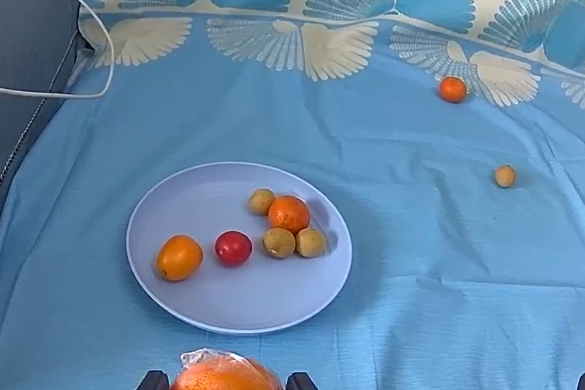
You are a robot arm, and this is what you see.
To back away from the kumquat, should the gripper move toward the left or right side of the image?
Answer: Right.
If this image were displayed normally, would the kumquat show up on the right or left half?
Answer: Left.
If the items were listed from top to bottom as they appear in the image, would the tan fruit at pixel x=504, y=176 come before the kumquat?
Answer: Yes.
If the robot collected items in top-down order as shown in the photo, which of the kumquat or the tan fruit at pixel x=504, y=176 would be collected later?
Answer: The kumquat.
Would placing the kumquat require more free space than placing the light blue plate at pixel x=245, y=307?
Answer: No.
